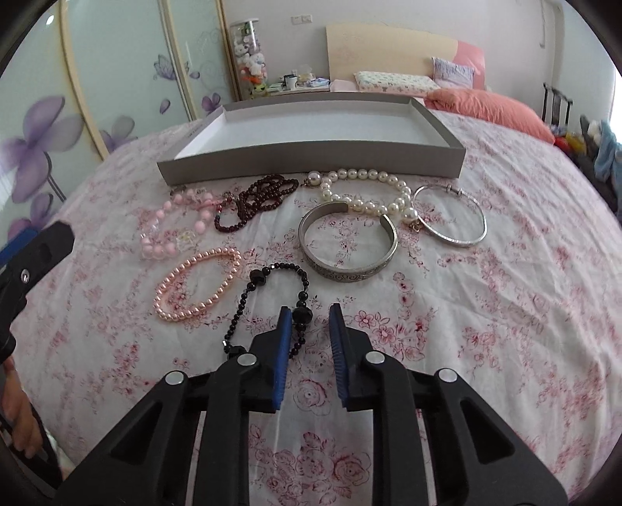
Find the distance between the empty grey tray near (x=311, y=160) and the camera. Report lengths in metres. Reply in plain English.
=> The camera's distance to the empty grey tray near (x=311, y=160) comes out to 0.208 m.
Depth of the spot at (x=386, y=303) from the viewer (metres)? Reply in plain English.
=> The distance between the lens and the spot at (x=386, y=303) is 0.131 m.
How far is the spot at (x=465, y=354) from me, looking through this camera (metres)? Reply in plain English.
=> The distance from the camera to the spot at (x=465, y=354) is 0.103 m.
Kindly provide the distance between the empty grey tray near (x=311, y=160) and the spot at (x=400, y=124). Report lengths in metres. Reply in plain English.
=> The actual distance between the empty grey tray near (x=311, y=160) and the spot at (x=400, y=124) is close to 0.185 m.
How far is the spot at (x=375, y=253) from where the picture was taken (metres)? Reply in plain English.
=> The estimated depth of the spot at (x=375, y=253) from the camera is 0.154 m.
